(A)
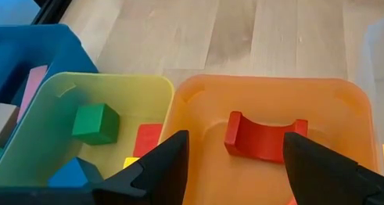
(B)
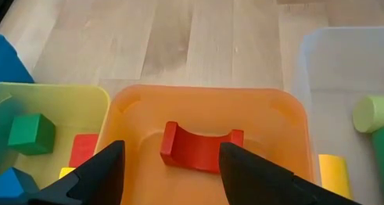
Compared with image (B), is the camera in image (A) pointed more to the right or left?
left
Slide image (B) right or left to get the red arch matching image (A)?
right
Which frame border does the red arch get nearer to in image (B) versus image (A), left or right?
left
